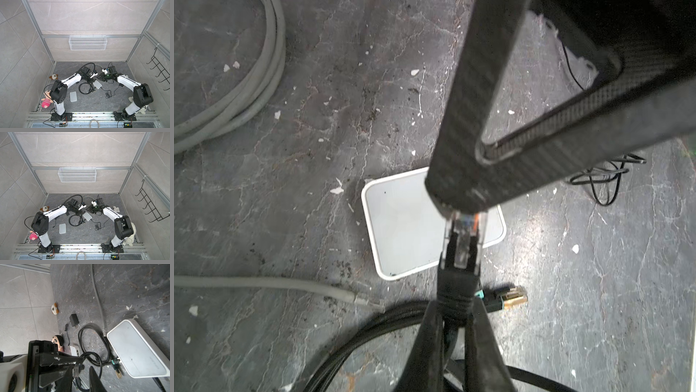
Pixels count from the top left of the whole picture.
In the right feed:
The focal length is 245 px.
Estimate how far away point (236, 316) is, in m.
0.165
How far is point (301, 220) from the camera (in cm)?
18.7
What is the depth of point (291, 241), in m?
0.183
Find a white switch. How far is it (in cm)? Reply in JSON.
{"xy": [395, 215], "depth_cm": 18.3}
